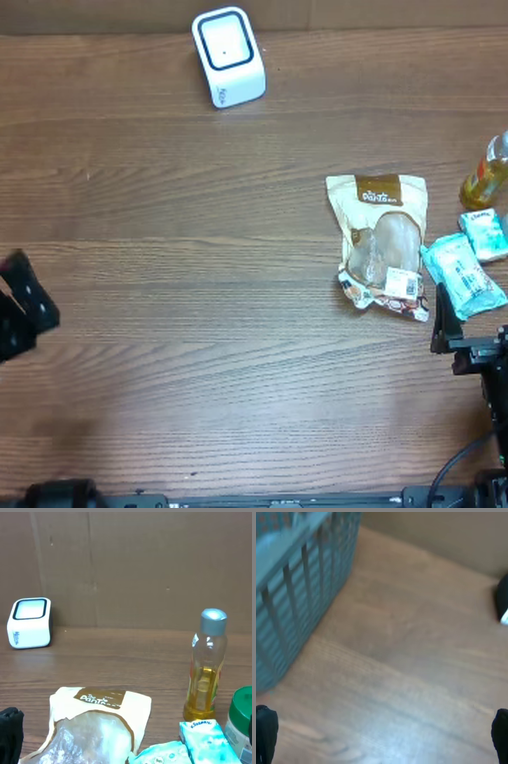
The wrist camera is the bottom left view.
- Figure out the distance from the fingertips to the bag at (99, 721). Give it in cm.
- 21.3 cm
- fingertips to the bottle at (208, 669), forward component along the gripper's pointing direction only in cm?
- 17.2 cm
- With respect to the gripper, is the bottle at (208, 669) located on the left or on the right?
- right
